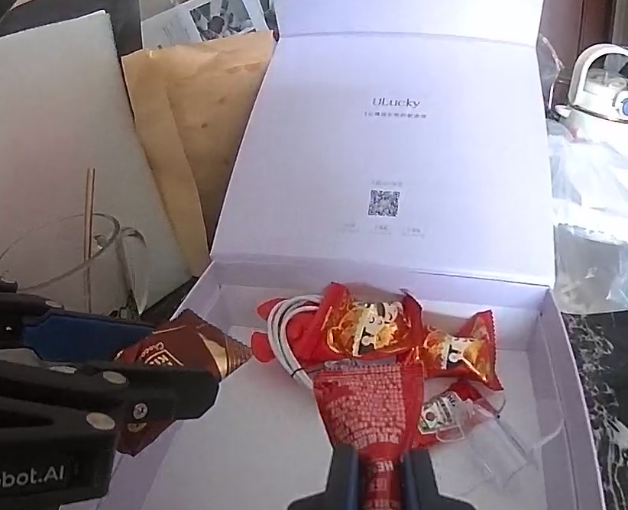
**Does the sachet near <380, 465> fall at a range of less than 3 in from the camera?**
no

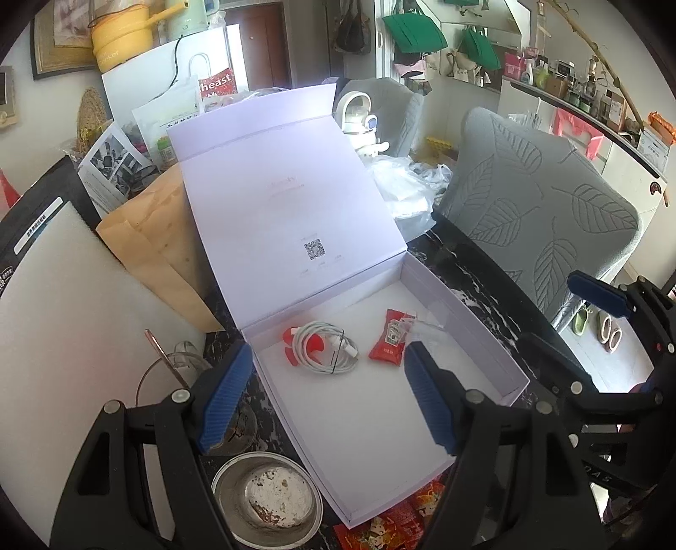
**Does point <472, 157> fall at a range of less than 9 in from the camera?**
no

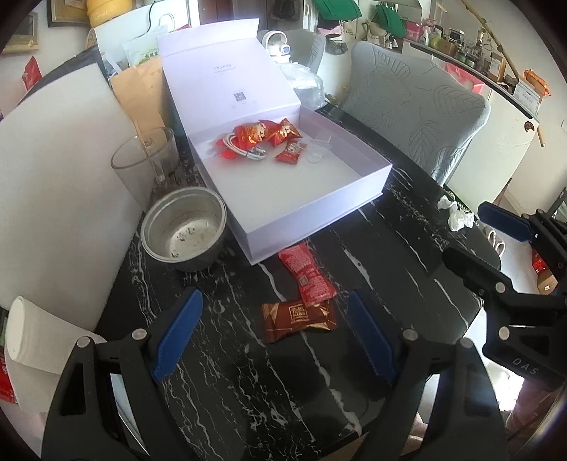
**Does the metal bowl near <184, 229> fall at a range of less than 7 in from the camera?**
no

